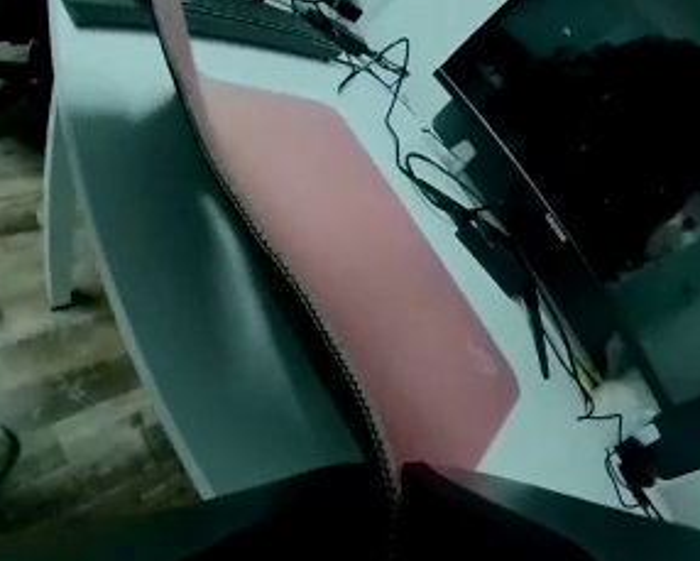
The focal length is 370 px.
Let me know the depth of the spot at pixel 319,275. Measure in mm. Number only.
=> 297
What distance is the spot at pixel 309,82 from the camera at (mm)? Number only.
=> 489
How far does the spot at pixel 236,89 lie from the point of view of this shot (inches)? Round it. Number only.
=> 15
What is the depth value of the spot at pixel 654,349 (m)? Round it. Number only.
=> 0.39
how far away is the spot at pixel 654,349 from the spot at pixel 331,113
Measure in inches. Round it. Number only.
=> 21
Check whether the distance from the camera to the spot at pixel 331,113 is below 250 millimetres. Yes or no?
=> No
